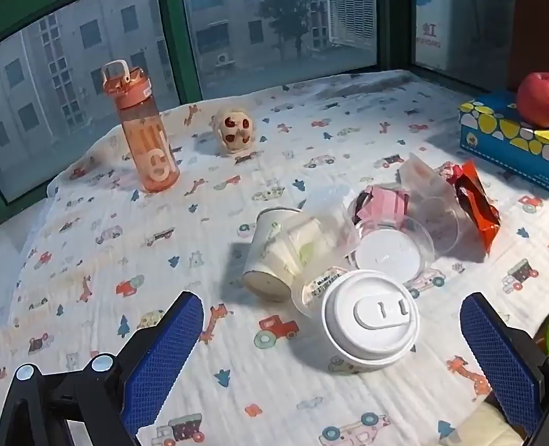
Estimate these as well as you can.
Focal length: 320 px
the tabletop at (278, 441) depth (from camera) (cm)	21.7
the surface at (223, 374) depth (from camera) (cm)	27.6
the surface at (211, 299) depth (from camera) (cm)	35.0
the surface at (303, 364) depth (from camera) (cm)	27.0
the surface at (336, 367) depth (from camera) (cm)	26.0
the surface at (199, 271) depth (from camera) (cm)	38.5
